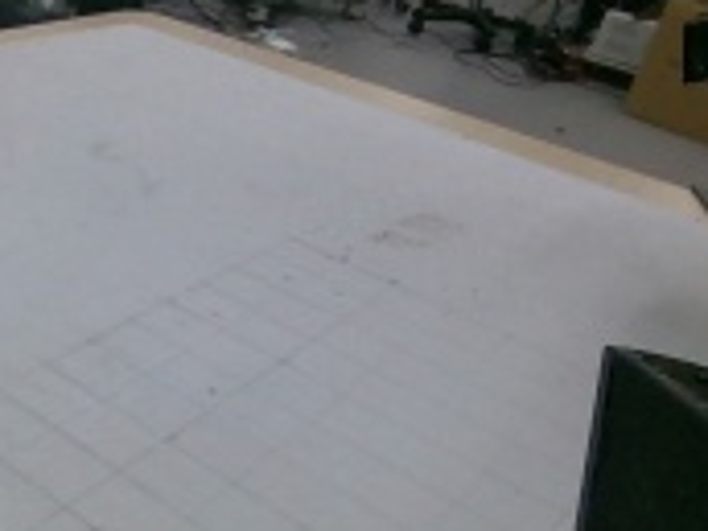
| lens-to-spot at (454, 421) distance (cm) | 28.4 |
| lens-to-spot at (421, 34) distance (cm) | 357.8 |
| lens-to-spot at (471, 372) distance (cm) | 31.1 |
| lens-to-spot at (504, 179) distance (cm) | 48.8 |
